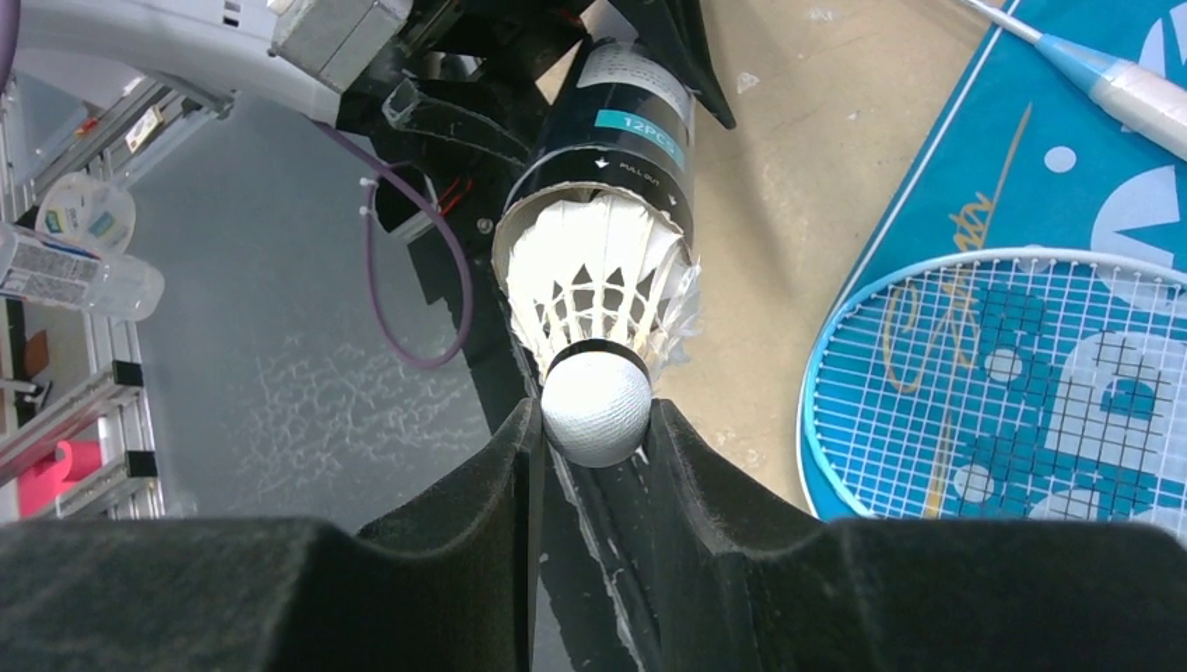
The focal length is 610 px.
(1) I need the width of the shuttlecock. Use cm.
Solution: 5.2
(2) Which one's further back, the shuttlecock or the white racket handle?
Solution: white racket handle
